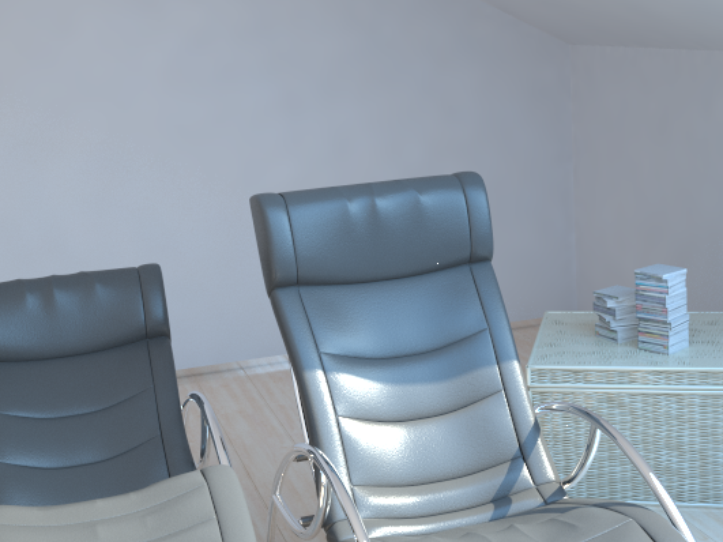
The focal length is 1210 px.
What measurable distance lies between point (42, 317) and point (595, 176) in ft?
10.6

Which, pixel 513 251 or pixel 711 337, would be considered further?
pixel 513 251

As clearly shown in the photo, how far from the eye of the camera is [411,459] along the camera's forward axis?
11.4 feet

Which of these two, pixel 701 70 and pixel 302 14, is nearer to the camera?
pixel 701 70

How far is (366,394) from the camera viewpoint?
3.53 meters

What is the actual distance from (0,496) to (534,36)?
3.85 metres

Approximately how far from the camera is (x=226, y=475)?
2.92 metres

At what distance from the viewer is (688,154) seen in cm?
538

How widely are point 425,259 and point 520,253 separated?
9.30 feet

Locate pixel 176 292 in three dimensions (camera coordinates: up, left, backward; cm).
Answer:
(-10, 92, -601)

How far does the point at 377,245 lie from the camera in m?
3.71

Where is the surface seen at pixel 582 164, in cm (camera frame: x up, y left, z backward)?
(57, -117, -639)

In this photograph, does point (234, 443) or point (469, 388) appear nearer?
point (469, 388)

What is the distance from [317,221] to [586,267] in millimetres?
3151

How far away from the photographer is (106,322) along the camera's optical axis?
409 cm

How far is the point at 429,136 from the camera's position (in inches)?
245

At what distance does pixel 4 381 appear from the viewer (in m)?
3.91

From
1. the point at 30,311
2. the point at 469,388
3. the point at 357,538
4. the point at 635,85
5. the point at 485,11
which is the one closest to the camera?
the point at 357,538

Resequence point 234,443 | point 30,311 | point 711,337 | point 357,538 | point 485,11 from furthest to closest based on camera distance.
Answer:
point 485,11, point 234,443, point 711,337, point 30,311, point 357,538

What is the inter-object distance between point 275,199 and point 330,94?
248 cm

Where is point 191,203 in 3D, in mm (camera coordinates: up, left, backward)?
(333, 841, -5948)

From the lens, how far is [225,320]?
6.11m

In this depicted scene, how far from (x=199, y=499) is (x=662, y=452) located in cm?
203
